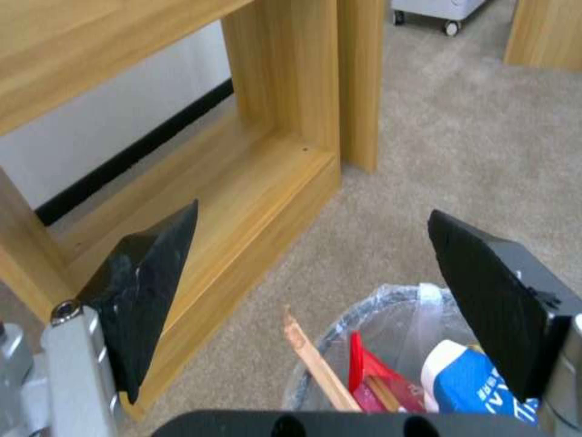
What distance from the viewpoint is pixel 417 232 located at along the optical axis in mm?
712

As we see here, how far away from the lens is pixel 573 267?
0.594 meters

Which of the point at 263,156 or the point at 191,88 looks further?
the point at 191,88

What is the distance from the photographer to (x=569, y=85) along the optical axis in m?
1.023

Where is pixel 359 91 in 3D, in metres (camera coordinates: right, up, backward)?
(0.162, 0.224, -0.683)

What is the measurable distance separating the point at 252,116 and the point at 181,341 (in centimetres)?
54.2

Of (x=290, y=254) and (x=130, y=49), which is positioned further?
(x=290, y=254)

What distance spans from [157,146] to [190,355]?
2.413 feet

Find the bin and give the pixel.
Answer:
(388,304)

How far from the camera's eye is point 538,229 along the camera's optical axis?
0.664 m

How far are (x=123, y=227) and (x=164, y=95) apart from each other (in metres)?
0.520

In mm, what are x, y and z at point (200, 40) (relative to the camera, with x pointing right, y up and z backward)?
(-327, 495, -1076)

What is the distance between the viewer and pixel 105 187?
3.181ft

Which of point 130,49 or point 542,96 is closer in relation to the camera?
point 130,49

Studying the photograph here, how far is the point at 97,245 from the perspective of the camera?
0.646 meters

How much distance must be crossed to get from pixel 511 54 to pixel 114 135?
4.468 feet

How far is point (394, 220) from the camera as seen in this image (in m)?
0.744

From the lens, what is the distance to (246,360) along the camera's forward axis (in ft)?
1.795
